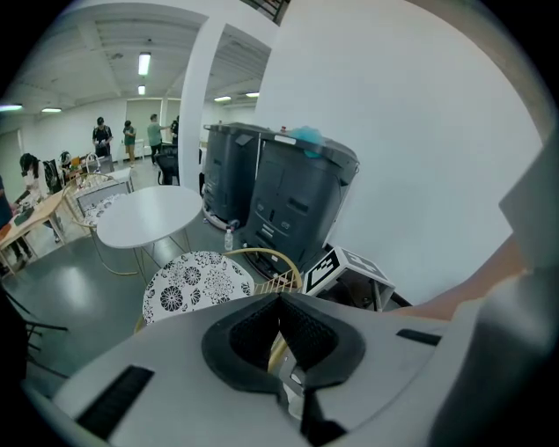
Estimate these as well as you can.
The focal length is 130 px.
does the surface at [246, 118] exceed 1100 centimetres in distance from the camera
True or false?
False.
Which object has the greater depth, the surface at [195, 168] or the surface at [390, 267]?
The surface at [195, 168].
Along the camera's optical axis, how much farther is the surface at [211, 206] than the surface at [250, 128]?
Roughly 41.1 centimetres.
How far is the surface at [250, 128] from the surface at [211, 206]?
Roughly 95.3 centimetres.
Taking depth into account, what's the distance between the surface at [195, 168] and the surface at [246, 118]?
Roughly 486.9 centimetres.
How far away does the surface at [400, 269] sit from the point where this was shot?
Roughly 105.7 centimetres.
